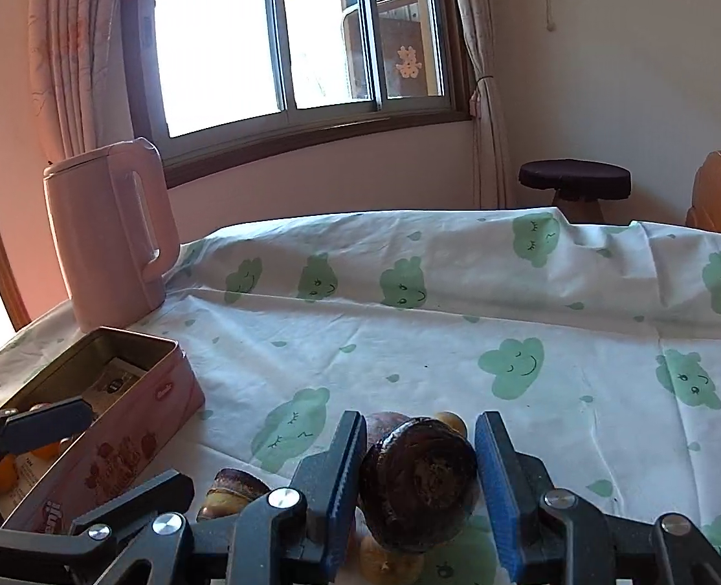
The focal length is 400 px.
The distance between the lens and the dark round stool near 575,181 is 1.64 m.
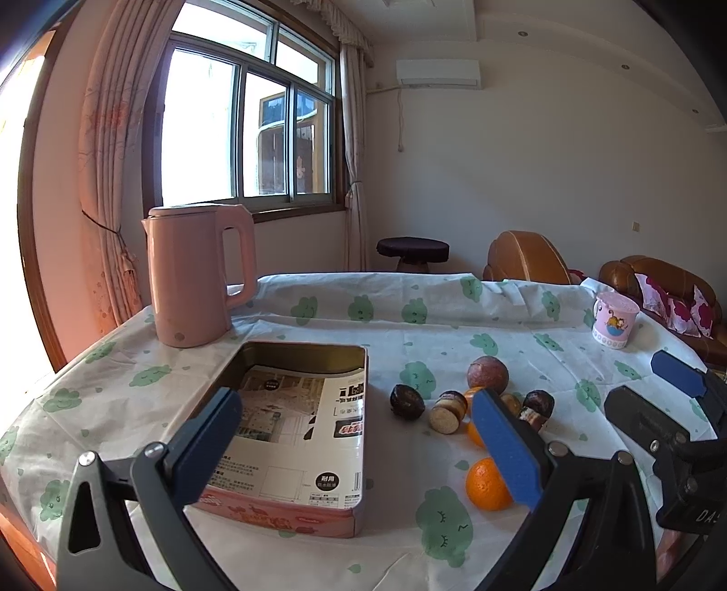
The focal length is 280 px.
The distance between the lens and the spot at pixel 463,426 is 0.25 m.
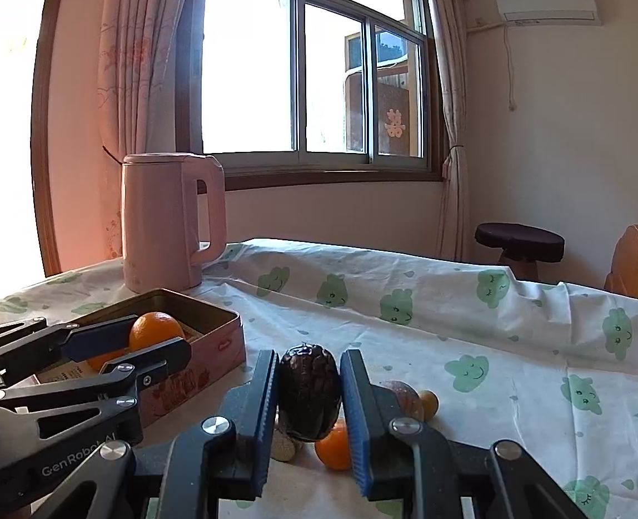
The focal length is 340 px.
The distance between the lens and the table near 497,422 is 0.23 m.
